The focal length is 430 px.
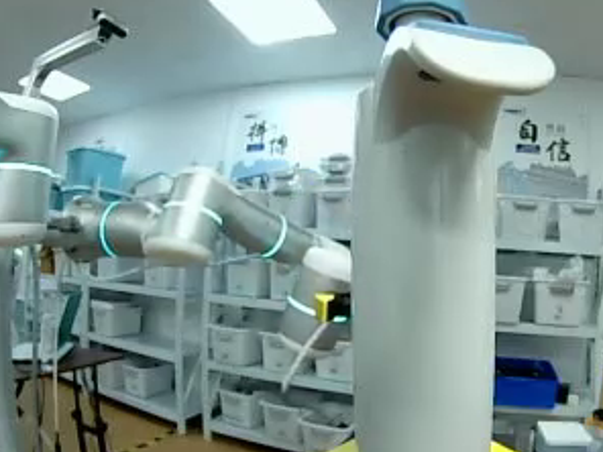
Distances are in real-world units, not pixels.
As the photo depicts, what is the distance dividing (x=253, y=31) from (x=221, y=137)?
1091mm

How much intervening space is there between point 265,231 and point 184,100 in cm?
325.8

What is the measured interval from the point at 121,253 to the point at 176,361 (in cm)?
203.7

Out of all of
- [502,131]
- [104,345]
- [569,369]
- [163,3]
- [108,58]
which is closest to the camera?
[569,369]

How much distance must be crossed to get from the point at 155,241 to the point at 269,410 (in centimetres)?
190.1

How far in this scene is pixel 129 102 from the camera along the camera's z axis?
13.015 ft

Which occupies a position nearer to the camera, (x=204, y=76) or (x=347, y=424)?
(x=347, y=424)

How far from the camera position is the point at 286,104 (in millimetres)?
3285

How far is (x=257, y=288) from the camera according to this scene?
8.470 ft

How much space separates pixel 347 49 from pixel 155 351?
242.7cm

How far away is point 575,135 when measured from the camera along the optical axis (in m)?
2.35

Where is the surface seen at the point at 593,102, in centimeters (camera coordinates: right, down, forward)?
(187.1, -91.3, 232.0)

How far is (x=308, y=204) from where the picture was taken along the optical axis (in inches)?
98.74

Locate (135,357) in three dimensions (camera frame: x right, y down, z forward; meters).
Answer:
(-1.427, 0.998, 3.268)

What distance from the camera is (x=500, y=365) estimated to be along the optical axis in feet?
7.31

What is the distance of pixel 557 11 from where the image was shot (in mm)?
1819

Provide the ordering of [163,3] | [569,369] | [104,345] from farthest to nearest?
[104,345] > [163,3] > [569,369]

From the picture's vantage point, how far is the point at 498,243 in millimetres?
1976

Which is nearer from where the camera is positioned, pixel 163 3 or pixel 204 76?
pixel 163 3

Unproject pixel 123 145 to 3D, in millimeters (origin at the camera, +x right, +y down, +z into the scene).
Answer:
(-1837, -834, 4050)

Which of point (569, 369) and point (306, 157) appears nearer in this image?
point (569, 369)

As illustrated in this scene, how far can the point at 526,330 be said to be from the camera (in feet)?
5.93

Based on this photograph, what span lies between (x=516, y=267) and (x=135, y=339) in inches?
111.05
